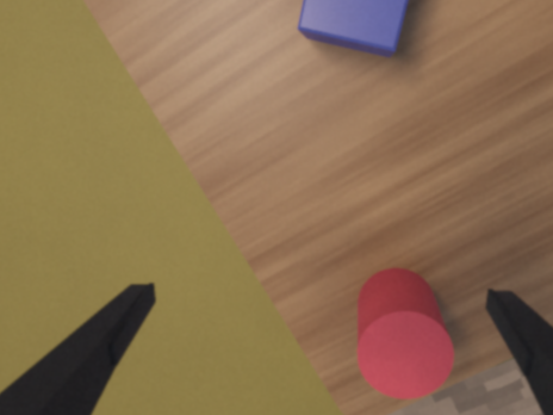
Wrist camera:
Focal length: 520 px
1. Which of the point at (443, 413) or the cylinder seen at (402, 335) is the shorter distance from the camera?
the cylinder seen at (402, 335)
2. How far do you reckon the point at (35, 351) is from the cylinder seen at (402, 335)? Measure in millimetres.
231 millimeters
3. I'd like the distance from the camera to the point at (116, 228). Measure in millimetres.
306 millimeters
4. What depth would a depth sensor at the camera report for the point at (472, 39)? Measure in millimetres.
254 millimeters
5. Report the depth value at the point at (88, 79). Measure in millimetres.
289 millimeters
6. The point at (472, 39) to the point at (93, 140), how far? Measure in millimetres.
209 millimeters
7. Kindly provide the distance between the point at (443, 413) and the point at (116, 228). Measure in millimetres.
989 millimeters
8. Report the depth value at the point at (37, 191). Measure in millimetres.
308 millimeters
